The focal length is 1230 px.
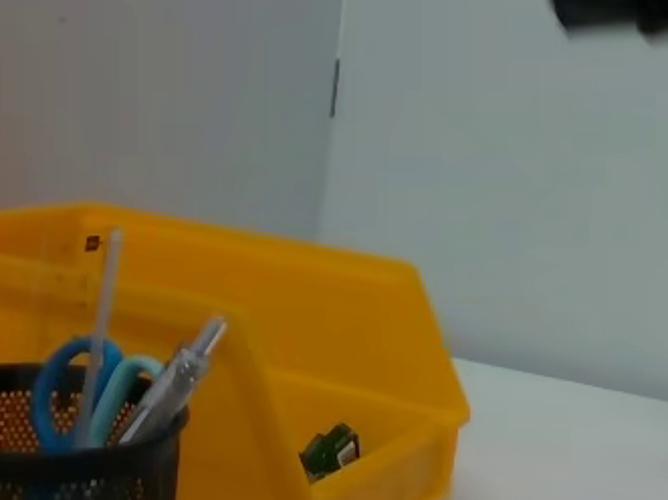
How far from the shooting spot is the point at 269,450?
0.42 m

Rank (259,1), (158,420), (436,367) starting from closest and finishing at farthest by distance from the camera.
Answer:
1. (158,420)
2. (436,367)
3. (259,1)

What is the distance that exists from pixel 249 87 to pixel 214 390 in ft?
1.32

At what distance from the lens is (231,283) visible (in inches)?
22.50

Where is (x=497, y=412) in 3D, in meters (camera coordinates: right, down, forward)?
(0.101, 0.100, 0.758)

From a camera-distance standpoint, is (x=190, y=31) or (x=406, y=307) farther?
(x=190, y=31)

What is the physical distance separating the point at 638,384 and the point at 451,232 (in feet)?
0.56

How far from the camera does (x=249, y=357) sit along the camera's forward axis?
1.386 feet

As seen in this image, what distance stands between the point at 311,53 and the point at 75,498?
58.6 centimetres

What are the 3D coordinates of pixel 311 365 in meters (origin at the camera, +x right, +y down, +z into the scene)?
(-0.010, 0.052, 0.558)

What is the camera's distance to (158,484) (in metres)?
0.34

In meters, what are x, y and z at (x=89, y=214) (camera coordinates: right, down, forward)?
(-0.117, -0.017, 0.606)

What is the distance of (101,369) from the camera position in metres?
0.37

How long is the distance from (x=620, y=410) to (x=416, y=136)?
248 mm

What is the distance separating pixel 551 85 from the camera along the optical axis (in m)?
0.84

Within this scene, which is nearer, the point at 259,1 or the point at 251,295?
the point at 251,295

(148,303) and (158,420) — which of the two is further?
(148,303)

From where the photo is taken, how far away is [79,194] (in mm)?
661

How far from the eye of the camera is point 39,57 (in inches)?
24.17

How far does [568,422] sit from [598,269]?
5.54 inches

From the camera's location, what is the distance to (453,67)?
0.87m

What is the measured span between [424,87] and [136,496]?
591 mm

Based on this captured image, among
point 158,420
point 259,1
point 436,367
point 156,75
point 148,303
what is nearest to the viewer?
point 158,420
